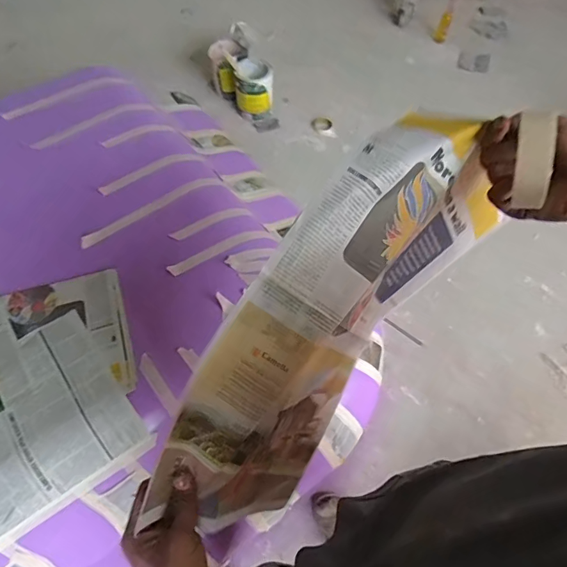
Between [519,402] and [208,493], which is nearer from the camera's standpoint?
[208,493]

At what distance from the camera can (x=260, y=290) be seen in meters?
0.402

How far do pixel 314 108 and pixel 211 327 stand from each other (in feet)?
4.855

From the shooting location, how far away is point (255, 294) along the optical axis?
1.321 feet

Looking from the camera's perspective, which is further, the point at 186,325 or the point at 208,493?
the point at 186,325

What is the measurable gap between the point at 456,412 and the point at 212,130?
1171 mm

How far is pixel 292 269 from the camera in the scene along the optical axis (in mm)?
401

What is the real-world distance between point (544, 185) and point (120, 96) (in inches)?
42.80

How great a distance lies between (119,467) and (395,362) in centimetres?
94.1

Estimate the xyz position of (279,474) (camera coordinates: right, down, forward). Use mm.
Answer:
(-5, 240, 543)

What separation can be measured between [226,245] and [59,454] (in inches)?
19.69

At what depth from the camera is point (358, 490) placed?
4.073ft

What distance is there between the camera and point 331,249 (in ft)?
1.351

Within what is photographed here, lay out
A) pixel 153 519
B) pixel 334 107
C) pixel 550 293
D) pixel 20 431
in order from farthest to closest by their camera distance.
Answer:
pixel 334 107 > pixel 550 293 > pixel 20 431 > pixel 153 519

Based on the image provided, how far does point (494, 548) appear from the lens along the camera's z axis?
0.288m

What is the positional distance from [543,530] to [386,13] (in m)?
2.336

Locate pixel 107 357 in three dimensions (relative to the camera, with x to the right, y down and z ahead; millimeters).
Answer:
(-329, 138, 805)

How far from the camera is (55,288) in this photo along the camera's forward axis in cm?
86.4

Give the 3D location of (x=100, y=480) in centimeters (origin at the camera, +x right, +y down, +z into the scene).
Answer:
(-31.7, 34.2, 74.9)

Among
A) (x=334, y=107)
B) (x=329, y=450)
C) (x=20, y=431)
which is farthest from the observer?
(x=334, y=107)

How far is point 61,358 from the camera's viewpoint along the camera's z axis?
0.802 meters

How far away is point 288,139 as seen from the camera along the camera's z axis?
1879 millimetres
